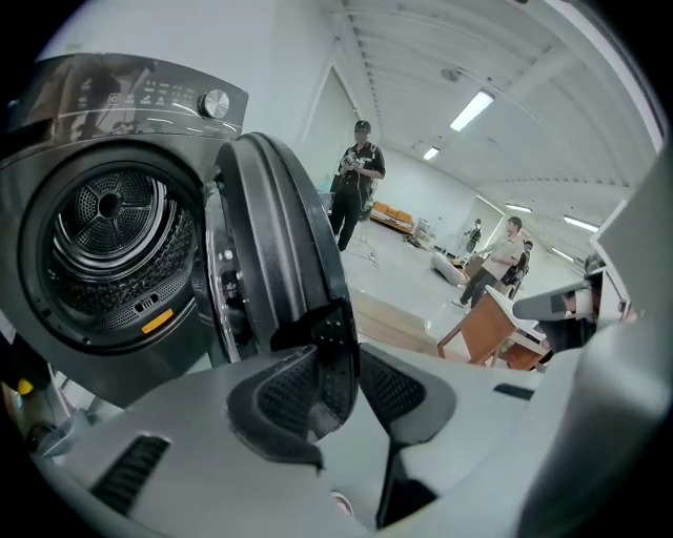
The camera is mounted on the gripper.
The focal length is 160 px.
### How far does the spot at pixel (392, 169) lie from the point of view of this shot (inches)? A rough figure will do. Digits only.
184

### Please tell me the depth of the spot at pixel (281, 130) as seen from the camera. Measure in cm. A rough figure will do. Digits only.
116

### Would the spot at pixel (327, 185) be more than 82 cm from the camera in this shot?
Yes

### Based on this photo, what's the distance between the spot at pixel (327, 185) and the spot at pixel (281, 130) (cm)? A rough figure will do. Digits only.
70

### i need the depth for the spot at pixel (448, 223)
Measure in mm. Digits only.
4683

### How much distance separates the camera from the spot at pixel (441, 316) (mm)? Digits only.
1771

